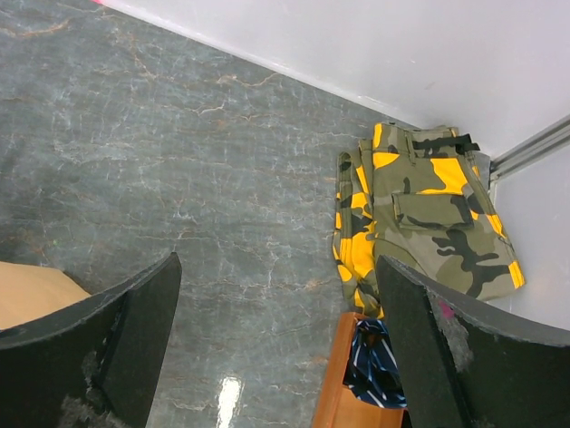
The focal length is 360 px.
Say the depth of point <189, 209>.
Around 0.504m.
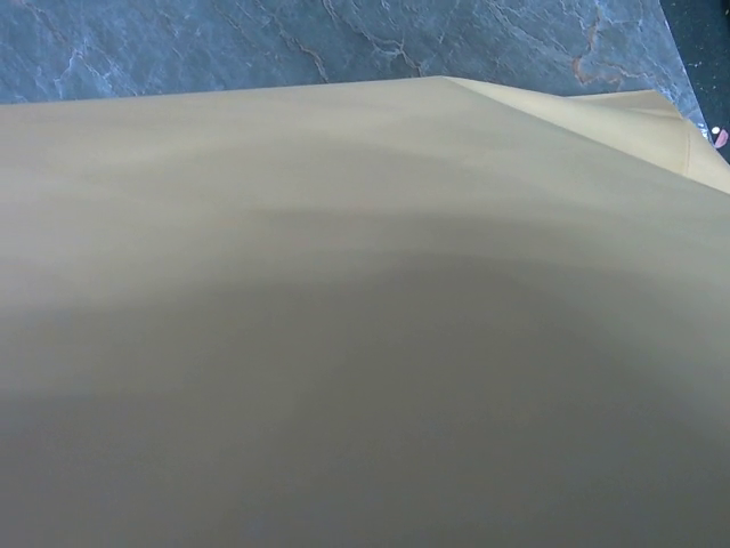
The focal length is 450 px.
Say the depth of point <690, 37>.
Around 0.203m.
